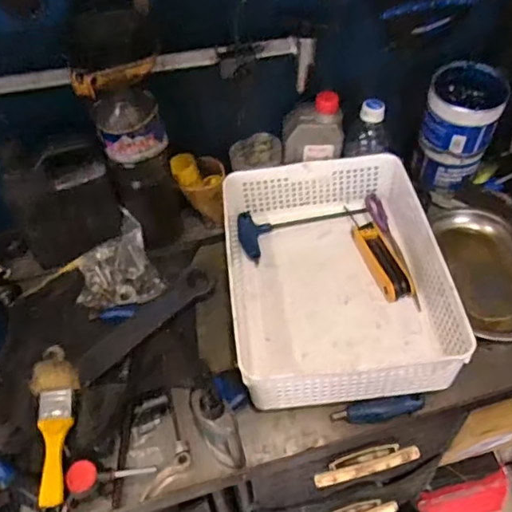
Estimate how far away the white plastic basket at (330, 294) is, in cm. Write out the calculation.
Opposite edges: (336, 158), (365, 400)
True size across the view ≈ 30.5 cm
Apparent size = √((365 - 336)² + (400 - 158)²) = 244 px
Focal length ≈ 550 px
Depth = focal length · true size / apparent size = 550 · 30.5 / 244 = 68.8 cm
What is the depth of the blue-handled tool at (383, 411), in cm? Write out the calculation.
Opposite edges: (330, 416), (424, 405)
True size across the view ≈ 10.6 cm
Apparent size = √((424 - 330)² + (416 - 405)²) = 95 px
Depth = focal length · true size / apparent size = 550 · 10.6 / 95 = 61.4 cm
